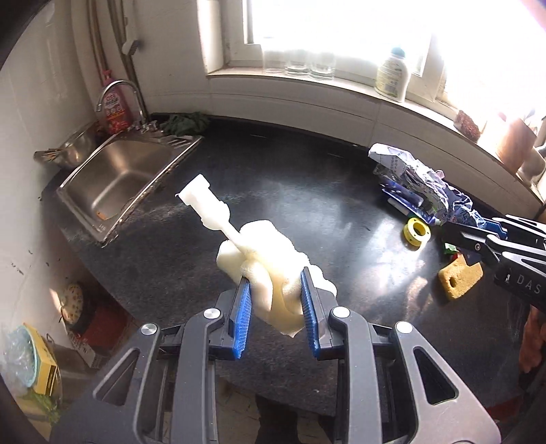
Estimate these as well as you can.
Looking at this photo, is pixel <103, 144> farther from the camera than pixel <361, 218>? Return a boolean. Answer: True
Which one is more distant from the lens: pixel <99, 180> or pixel <384, 205>? Answer: Pixel <99, 180>.
Less than 20 centimetres from the camera: is that where pixel <246, 107> is? Return a boolean. Answer: False
For the log: distance between pixel <361, 218> and pixel <99, 180>? Answer: 90.3 centimetres.
Check whether the distance from the camera to pixel <432, 185> is below 20 centimetres. Return a boolean. Answer: True
